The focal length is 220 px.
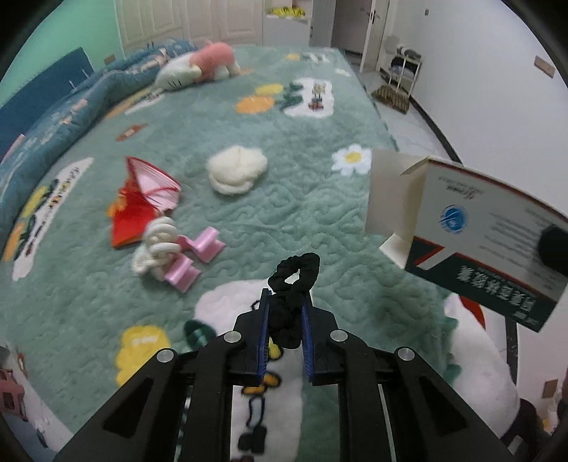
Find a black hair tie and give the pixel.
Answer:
[291,284]

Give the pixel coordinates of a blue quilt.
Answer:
(71, 103)

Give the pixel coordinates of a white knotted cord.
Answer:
[156,245]

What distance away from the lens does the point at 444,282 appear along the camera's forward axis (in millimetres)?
91

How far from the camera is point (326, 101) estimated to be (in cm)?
38.6

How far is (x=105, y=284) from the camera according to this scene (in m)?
0.190

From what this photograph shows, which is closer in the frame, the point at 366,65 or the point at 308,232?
the point at 308,232

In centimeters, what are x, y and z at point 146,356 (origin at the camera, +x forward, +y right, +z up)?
(15.6, -12.9, -10.6)

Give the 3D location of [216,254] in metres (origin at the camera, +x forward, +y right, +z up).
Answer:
(0.213, -0.067, -0.011)

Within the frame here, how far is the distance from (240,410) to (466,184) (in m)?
0.207

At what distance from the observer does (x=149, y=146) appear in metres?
0.330

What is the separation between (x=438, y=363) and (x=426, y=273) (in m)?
0.113

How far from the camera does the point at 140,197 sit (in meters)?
0.210

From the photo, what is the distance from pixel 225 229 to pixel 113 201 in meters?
0.212

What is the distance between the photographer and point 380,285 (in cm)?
18.0

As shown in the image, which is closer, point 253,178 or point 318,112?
point 253,178

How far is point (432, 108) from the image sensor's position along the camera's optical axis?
1387mm

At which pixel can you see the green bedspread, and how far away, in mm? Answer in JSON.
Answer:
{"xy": [284, 213], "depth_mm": 238}

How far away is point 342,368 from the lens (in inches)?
2.58

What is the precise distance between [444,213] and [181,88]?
2.472 feet

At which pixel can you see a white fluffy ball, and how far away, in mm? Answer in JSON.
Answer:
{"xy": [236, 169], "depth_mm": 243}

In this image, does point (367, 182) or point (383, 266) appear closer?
point (383, 266)
